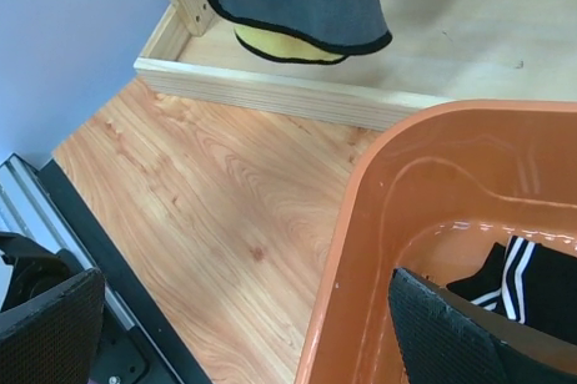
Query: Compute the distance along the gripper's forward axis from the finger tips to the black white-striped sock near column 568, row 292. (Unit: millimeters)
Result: Close to 110 mm.
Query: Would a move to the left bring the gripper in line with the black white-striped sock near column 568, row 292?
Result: no
